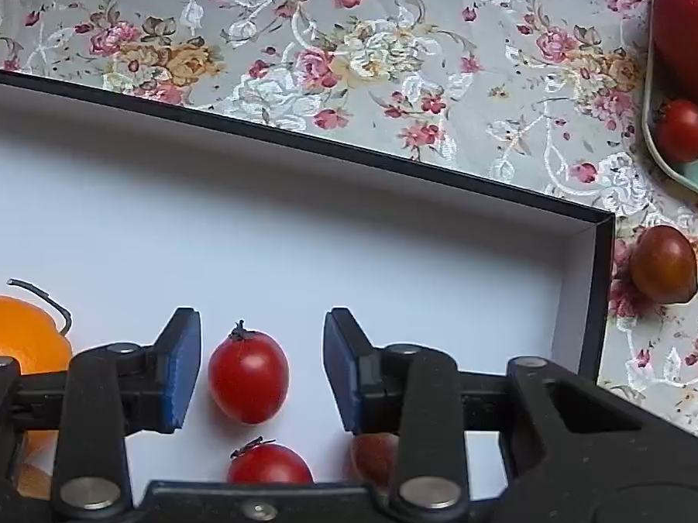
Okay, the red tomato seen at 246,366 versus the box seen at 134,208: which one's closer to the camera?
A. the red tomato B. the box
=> A
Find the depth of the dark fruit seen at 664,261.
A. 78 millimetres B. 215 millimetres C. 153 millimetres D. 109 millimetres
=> B
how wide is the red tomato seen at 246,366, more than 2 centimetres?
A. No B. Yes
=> B
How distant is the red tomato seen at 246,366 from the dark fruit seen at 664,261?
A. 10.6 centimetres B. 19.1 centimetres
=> B
